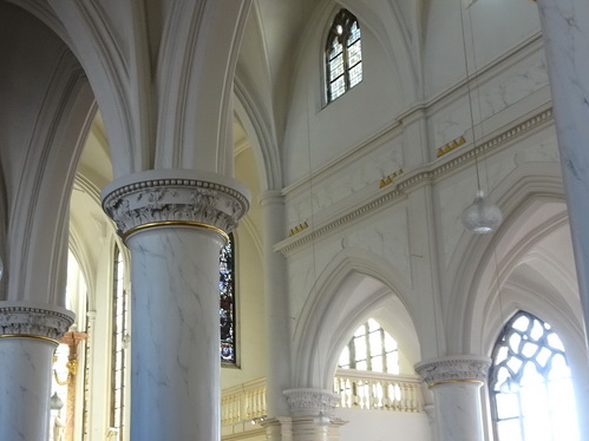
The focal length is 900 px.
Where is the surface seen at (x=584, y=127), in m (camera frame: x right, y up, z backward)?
(1.10, 0.35, -3.57)

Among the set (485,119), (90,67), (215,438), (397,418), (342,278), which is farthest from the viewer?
(397,418)

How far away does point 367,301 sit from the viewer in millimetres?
17323

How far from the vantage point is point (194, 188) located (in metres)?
7.00

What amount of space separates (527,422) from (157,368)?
15608 mm

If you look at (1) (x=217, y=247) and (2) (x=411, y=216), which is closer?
(1) (x=217, y=247)

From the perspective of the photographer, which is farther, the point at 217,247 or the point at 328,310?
the point at 328,310

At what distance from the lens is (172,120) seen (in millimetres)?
7367

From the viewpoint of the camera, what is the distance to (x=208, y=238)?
6.95 metres

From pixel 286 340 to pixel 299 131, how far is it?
412cm

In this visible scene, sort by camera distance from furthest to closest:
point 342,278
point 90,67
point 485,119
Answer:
point 342,278 > point 485,119 > point 90,67

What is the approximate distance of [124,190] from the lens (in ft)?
23.2

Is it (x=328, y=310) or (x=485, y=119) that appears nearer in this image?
(x=485, y=119)

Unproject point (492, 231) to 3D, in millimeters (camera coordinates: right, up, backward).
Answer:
(2808, -177, -13088)

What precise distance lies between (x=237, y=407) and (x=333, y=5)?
8.44 metres

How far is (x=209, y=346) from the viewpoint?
667cm

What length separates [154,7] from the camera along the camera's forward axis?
7.77m

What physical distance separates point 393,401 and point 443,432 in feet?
22.4

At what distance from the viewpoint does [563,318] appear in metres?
19.3

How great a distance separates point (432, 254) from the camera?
13882mm

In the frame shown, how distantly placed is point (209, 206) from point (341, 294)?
30.9 feet

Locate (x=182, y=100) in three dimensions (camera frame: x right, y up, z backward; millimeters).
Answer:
(-923, 975, -7427)

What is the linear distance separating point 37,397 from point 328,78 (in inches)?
379
